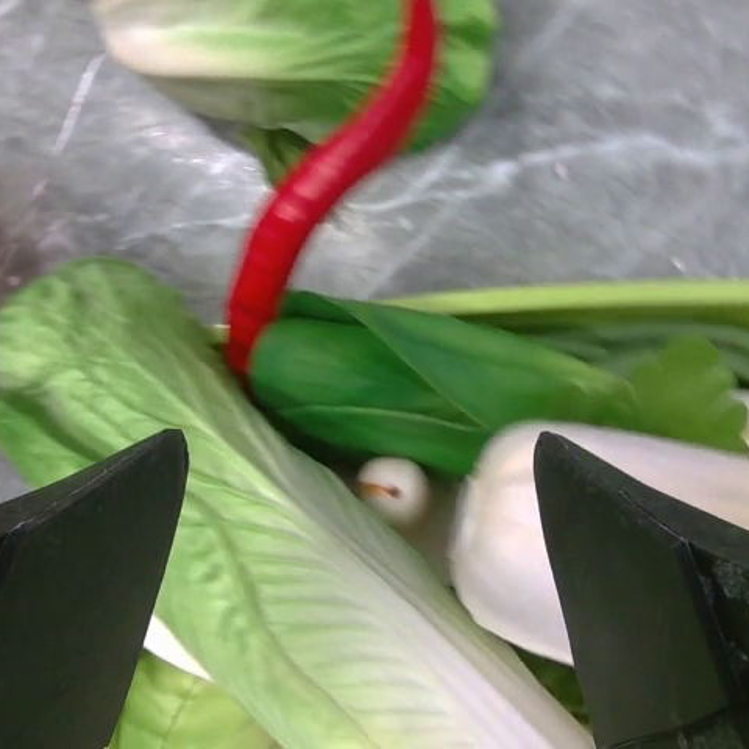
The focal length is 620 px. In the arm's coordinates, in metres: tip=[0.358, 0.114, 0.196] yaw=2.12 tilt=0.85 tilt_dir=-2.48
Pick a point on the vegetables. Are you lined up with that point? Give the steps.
Vegetables: pixel (261, 532)
Going straight down, the gripper lands at: (396, 413)
Error right in the picture ≈ -0.038 m
Error up in the picture ≈ -0.033 m
Picture right, in the arm's axes = (cos(yaw), sin(yaw)) = (cos(2.12), sin(2.12)) = (-0.522, 0.853)
Picture up, in the arm's axes = (-sin(yaw), cos(yaw)) = (-0.853, -0.522)
Move = error right * picture right + error up * picture up = -0.038 * (-0.522, 0.853) + (-0.033) * (-0.853, -0.522) = (0.048, -0.015) m
Goal = tip + move = (0.358, 0.114) + (0.048, -0.015) = (0.406, 0.099) m
Length of the move = sqrt(0.048^2 + (-0.015)^2) = 0.050 m
Lined up (within 0.02 m)? 0.050 >= 0.02, so no
